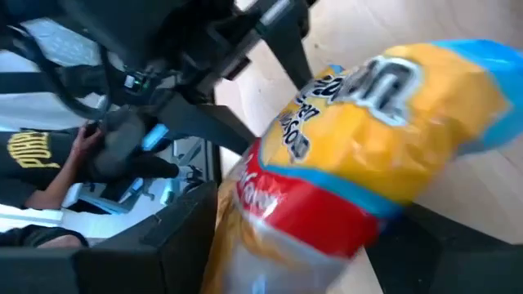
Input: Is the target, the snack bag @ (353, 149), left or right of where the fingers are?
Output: I'd say right.
